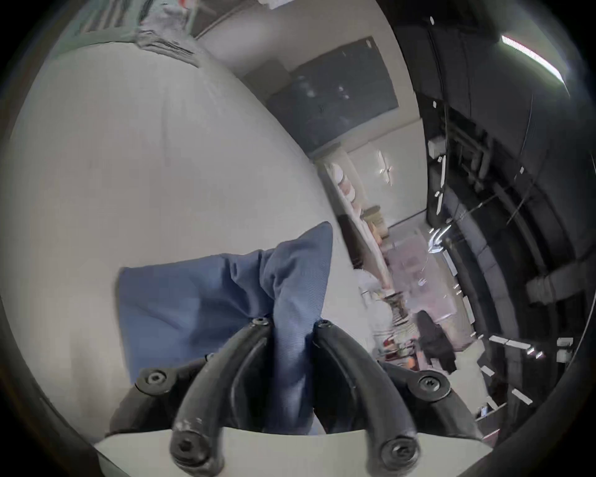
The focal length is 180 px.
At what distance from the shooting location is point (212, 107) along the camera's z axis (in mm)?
384

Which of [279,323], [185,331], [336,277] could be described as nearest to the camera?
[279,323]

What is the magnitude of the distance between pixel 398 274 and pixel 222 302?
716.9 centimetres

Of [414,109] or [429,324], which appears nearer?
[429,324]

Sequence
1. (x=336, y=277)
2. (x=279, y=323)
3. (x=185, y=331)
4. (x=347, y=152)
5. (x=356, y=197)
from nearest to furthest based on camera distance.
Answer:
(x=279, y=323) < (x=185, y=331) < (x=336, y=277) < (x=347, y=152) < (x=356, y=197)

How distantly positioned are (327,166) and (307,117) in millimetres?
936

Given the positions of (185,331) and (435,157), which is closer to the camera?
(185,331)

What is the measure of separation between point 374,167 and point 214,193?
3.961 metres

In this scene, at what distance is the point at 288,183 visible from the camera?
652 millimetres

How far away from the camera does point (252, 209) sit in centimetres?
36.6

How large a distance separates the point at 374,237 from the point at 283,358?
5.632 meters

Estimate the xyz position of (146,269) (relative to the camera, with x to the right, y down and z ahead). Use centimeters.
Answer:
(-15.9, 3.3, 13.7)

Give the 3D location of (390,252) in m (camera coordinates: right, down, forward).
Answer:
(3.679, 0.582, 6.449)

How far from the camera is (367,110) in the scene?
2.393 meters

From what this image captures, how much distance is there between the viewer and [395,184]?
156.73 inches

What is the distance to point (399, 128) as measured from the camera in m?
2.680

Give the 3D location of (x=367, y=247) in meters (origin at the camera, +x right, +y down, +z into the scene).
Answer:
(0.946, 0.132, 2.315)

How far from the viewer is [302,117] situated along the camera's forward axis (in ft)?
8.015

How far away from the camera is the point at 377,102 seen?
225.6 centimetres

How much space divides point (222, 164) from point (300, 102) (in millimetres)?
2715

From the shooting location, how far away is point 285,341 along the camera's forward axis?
0.263 ft

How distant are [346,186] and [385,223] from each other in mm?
2973
